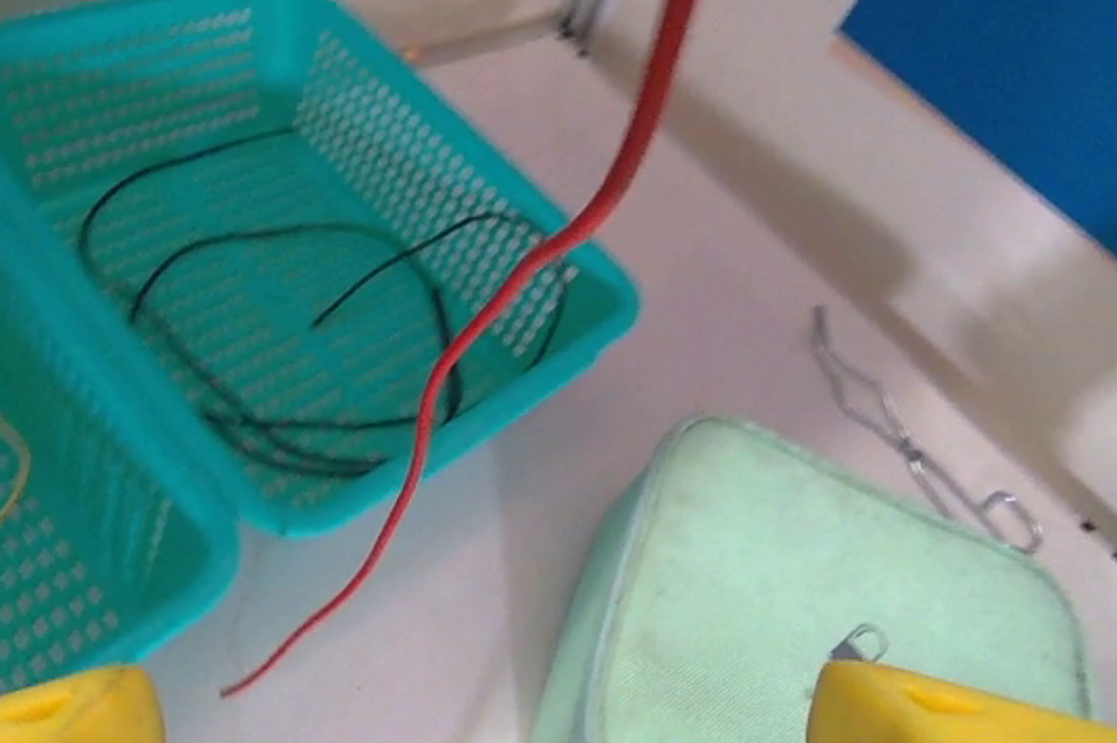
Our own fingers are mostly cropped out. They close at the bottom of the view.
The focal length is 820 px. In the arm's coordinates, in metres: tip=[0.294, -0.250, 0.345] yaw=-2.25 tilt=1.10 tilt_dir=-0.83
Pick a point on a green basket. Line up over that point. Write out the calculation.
Green basket: at (606, 299)
Going straight down, the gripper lands: below the picture
Error right in the picture ≈ 0.139 m
Error up in the picture ≈ 0.300 m
Picture right, in the arm's axes = (cos(yaw), sin(yaw)) = (cos(-2.25), sin(-2.25)) = (-0.628, -0.778)
Picture up, in the arm's axes = (-sin(yaw), cos(yaw)) = (0.778, -0.628)
Move = error right × picture right + error up × picture up = 0.139 × (-0.628, -0.778) + 0.300 × (0.778, -0.628) = (0.146, -0.297) m
Goal = tip + move = (0.294, -0.250) + (0.146, -0.297) = (0.440, -0.547) m
Distance to move = √(0.146² + (-0.297)²) = 0.331 m
Lined up before moving (within 0.02 m)? 0.331 ≥ 0.02, so no
